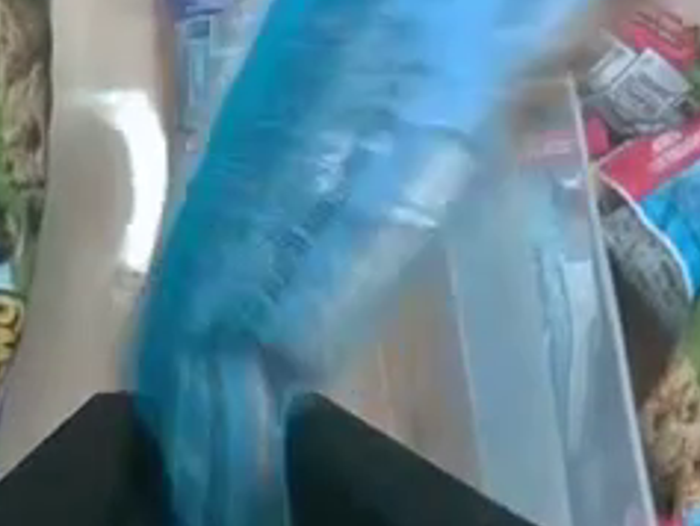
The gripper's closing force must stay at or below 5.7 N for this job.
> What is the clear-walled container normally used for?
Holding or storing items
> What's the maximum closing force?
5.7 N
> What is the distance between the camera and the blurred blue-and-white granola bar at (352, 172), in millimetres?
Roughly 104mm from the viewpoint.
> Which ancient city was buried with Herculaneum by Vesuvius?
Pompeii
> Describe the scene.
A shiny blue wrapped item, blurred by motion, is between two black gripper fingers. Behind it are clear plastic container walls and a wood-coloured surface. Colourful packaging, some of it red, is visible at the right.
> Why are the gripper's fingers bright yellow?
They aren't; they're black.
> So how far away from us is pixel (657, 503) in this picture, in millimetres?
218mm from the camera.
